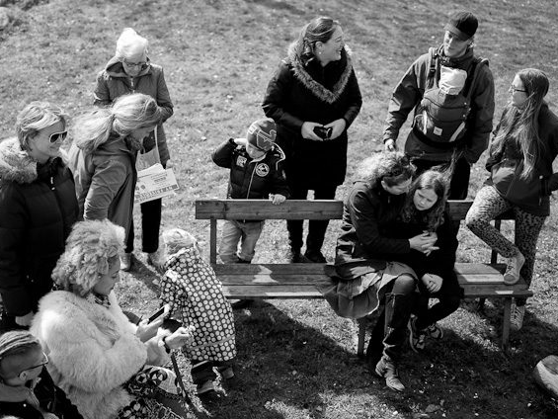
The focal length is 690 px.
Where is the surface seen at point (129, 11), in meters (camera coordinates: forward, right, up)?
(13.09, -2.85, 3.79)

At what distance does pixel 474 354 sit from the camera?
5.77 meters

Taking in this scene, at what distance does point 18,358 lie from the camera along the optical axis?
3.28m

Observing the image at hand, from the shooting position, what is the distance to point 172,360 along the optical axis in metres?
5.10

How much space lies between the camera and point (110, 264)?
13.2 feet

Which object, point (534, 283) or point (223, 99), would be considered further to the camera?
point (223, 99)

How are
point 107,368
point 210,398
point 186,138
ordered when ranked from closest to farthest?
point 107,368, point 210,398, point 186,138

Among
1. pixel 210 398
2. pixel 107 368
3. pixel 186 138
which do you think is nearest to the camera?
pixel 107 368

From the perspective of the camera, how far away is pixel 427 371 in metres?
5.55

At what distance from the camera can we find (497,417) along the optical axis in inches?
201

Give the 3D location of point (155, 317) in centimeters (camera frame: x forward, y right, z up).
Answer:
(480, -87, -76)

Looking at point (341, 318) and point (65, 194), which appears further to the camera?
point (341, 318)

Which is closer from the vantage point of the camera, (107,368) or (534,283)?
(107,368)

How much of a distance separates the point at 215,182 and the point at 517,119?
3.86m

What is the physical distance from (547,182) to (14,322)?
4.28 meters

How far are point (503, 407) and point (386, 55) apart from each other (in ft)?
27.2

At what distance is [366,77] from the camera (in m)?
11.5

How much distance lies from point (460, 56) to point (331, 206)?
1.70m

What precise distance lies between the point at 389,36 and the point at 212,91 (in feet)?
14.1

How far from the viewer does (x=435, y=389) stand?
5353 mm

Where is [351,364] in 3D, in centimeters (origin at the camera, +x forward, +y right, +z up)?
(557, 58, -125)

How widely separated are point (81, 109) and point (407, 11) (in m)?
7.66

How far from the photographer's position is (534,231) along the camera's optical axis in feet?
19.6
